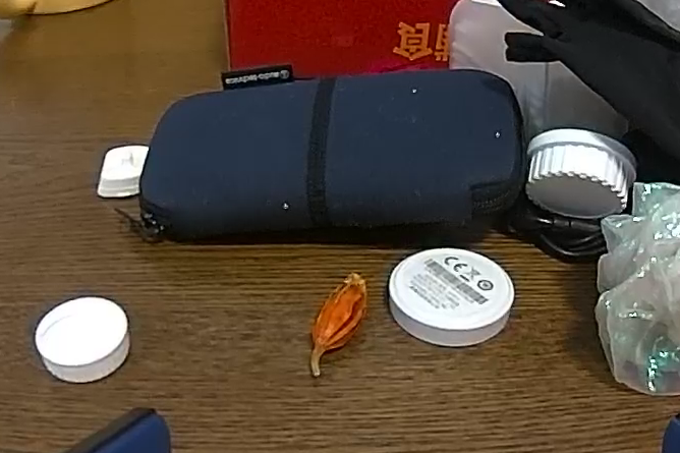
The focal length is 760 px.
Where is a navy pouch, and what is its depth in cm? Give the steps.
Location: (332, 151)
Opposite edges: (148, 157), (525, 157)
Apparent size = 525 - 148 = 377 px
Real size: about 13.9 cm
Depth = focal length * real size / apparent size = 760 * 13.9 / 377 = 28.0 cm
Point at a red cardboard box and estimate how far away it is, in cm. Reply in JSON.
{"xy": [317, 13], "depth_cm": 36.6}
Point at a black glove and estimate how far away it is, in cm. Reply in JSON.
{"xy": [642, 64], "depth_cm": 25.1}
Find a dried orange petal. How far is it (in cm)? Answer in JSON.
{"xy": [339, 319], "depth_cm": 23.0}
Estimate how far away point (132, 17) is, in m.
0.471
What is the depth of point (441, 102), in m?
0.270
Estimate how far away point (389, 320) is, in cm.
24.4
